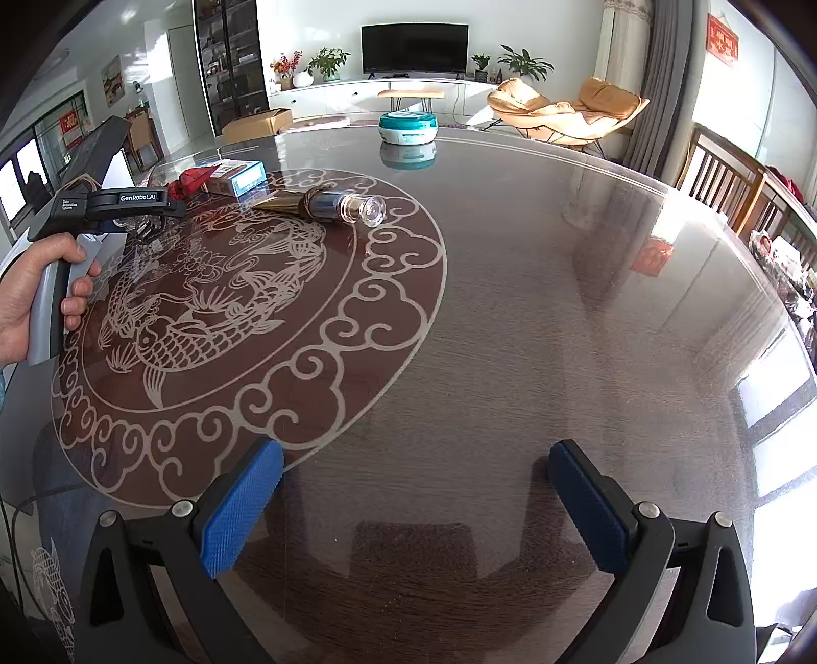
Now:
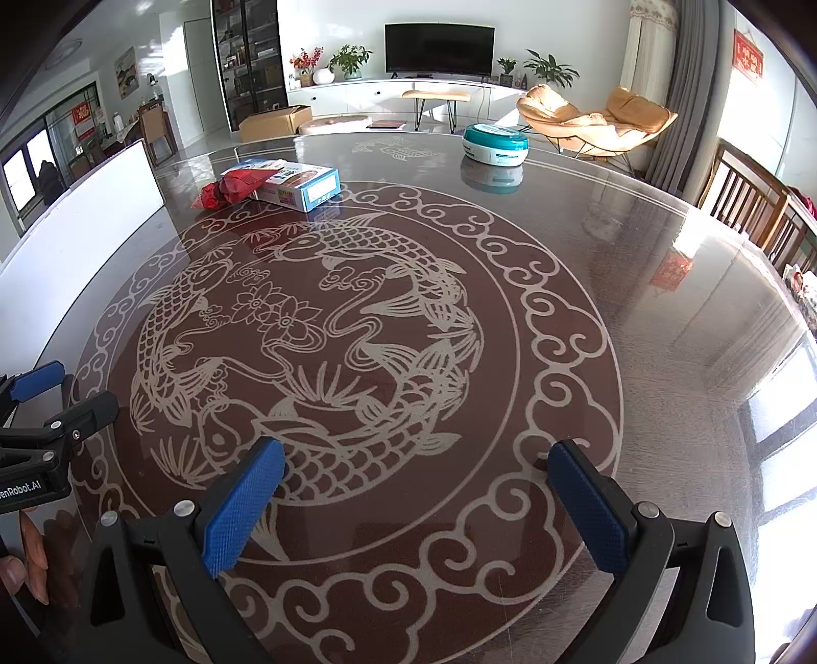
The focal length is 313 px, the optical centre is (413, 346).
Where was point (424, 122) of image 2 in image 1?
hidden
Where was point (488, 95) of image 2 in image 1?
[463, 91]
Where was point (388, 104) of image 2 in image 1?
[365, 105]
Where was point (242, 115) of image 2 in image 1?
[225, 120]
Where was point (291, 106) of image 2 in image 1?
[272, 110]
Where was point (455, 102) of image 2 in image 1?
[430, 100]
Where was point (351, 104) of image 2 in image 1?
[330, 105]
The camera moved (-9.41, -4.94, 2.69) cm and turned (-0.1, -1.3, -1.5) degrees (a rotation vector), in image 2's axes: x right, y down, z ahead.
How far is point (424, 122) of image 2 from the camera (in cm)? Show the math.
Same point in image 1: hidden, so can't triangulate
Depth ≈ 204.9 cm
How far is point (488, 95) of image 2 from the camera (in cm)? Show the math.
Same point in image 1: (463, 91)
Lens distortion: too large to triangulate
Depth ≈ 177.9 cm
